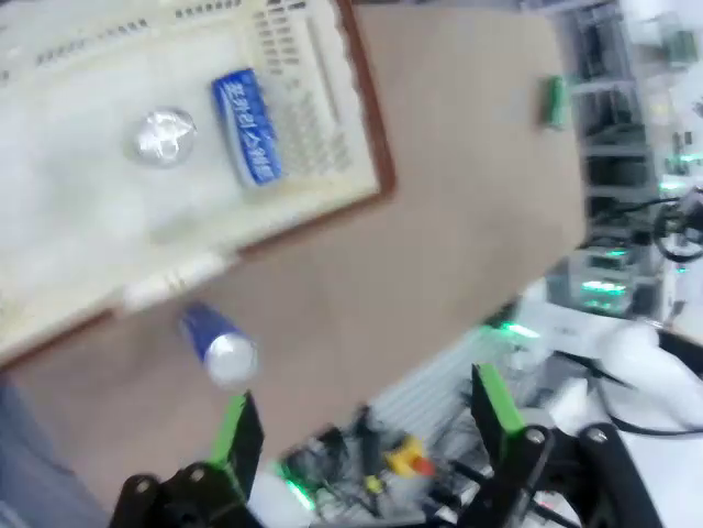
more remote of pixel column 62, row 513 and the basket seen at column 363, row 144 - pixel column 62, row 513
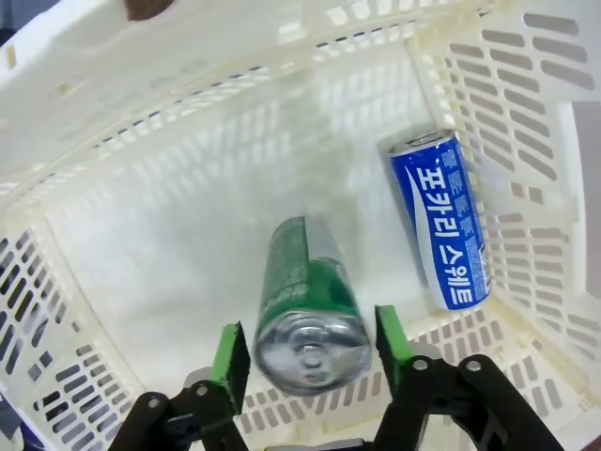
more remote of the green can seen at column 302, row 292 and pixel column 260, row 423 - pixel column 260, row 423
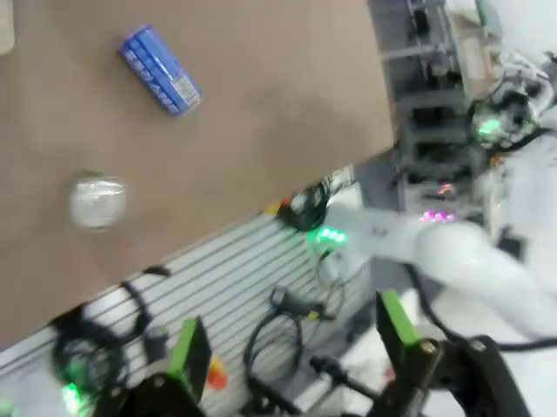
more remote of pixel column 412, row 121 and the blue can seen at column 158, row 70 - pixel column 412, row 121
